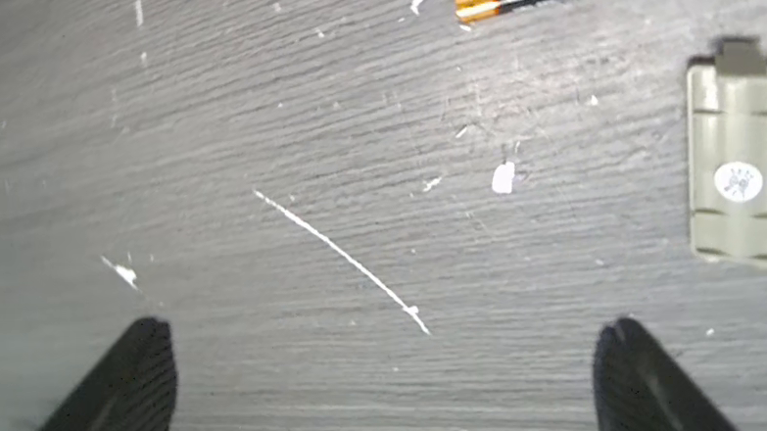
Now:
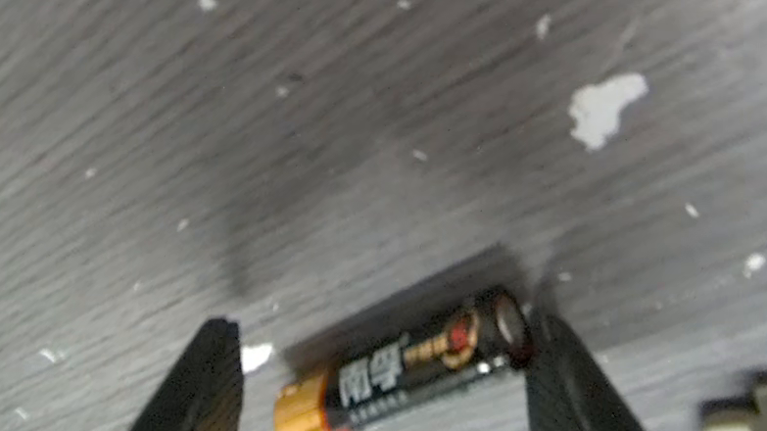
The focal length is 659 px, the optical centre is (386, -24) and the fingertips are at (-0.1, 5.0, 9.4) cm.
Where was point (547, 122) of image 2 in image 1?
out of view
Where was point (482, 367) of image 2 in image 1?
out of view
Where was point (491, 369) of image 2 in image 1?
out of view
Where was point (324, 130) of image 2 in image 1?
out of view
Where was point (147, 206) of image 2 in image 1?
out of view
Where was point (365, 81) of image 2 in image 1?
out of view
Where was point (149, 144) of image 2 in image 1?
out of view
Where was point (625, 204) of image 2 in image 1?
out of view
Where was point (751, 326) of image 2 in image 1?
[729, 3]
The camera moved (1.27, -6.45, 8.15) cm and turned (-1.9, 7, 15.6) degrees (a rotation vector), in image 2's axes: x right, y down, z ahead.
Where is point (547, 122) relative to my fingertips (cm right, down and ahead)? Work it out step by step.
Match in image 1: out of view, so can't triangulate
Depth by eye ~ 8.1 cm
Right of the camera = (x - centre x) * depth / focal length = (547 - 386) * 8.1 / 659 = 2.0 cm
Down from the camera = (y - centre y) * depth / focal length = (122 - (-24)) * 8.1 / 659 = 1.8 cm
Offset = (right, down, depth) - fingertips = (2.0, 1.8, 8.1) - (-0.1, 5.0, 9.4) = (2.1, -3.2, -1.3) cm
Is that point where the fingertips would close? no
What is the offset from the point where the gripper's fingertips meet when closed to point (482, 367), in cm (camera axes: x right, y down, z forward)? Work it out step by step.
Match in image 1: out of view, so can't triangulate
Depth by eye ~ 9.0 cm
Right of the camera ~ 1.3 cm
Down from the camera ~ 5.0 cm
Offset = (right, down, depth) - fingertips = (1.3, 5.0, 9.0) - (-0.1, 5.0, 9.4) = (1.4, 0.0, -0.4) cm
Is that point where the fingertips would close? yes
